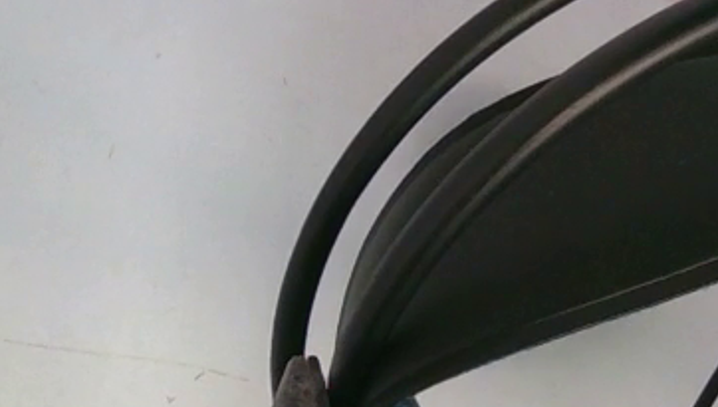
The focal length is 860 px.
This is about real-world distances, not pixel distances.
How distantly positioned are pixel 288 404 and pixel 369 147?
0.140 feet

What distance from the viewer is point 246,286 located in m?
0.459

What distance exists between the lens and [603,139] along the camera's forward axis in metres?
0.125

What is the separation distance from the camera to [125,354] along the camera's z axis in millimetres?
418

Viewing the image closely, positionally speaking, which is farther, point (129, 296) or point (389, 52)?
point (389, 52)

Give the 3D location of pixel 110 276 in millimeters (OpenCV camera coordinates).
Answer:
(-126, 37, 430)

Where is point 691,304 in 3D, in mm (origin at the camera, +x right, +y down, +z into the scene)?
(234, 71, 594)

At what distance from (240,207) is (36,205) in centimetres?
10.7

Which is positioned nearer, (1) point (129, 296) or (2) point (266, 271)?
(1) point (129, 296)

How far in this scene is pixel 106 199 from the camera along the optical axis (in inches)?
17.51

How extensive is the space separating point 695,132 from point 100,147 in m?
0.379

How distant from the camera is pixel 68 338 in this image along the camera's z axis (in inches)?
16.11

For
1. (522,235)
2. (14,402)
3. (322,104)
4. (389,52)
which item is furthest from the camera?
(389,52)

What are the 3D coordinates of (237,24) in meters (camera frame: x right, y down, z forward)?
(-0.073, -0.105, 0.520)

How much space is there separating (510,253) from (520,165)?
0.013 m

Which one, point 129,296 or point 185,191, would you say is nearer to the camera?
point 129,296

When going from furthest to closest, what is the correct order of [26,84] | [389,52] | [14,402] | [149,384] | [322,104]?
1. [389,52]
2. [322,104]
3. [26,84]
4. [149,384]
5. [14,402]

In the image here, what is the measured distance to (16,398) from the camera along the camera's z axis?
39.0cm

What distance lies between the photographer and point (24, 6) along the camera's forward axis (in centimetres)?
46.6

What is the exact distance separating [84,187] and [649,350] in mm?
372

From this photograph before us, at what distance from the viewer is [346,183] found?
13.8 cm

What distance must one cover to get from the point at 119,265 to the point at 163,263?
0.074ft

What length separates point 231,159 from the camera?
484 millimetres
